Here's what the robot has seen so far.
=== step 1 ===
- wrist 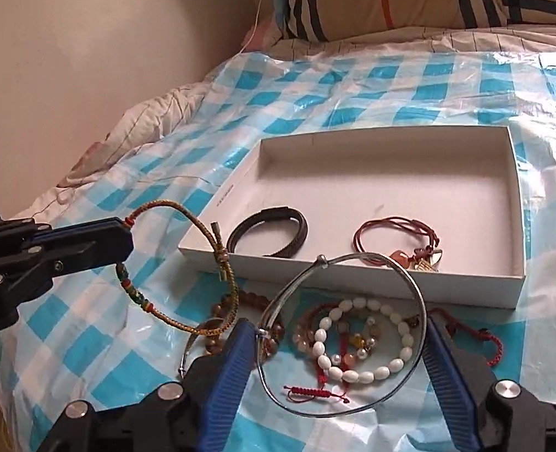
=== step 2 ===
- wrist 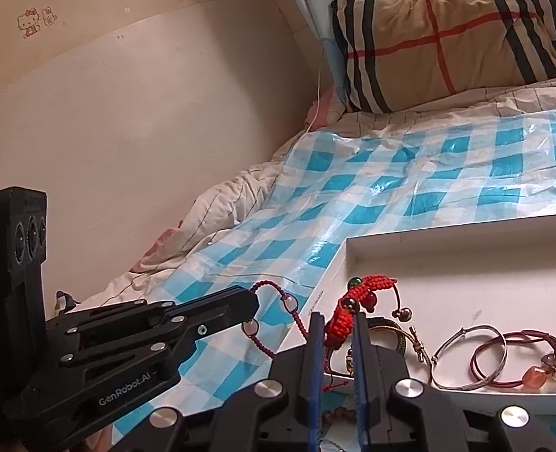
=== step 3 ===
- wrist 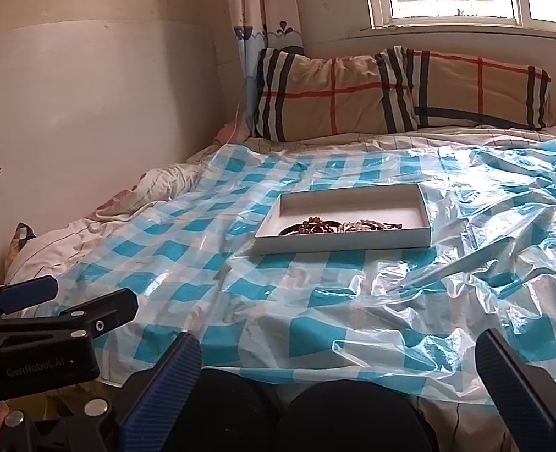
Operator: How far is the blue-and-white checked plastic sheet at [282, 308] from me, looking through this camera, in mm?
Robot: 380
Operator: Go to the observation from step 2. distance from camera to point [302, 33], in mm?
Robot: 1215
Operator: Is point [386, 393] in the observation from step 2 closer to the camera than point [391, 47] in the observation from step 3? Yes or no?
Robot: yes
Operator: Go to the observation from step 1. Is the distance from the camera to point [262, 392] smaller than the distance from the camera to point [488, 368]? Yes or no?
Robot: no
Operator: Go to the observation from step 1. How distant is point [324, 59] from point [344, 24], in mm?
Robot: 168
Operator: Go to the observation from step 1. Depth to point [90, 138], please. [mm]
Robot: 814
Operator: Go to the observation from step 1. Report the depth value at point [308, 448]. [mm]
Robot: 166
